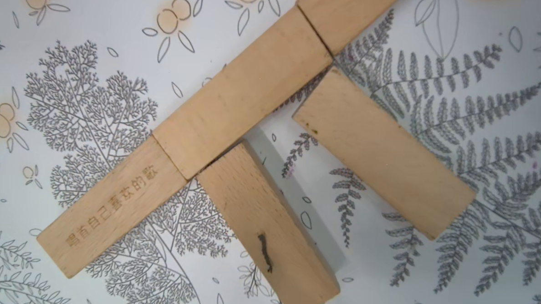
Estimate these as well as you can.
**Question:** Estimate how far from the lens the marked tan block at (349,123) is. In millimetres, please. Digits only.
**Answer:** 120

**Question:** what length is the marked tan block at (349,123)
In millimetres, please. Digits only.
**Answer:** 74

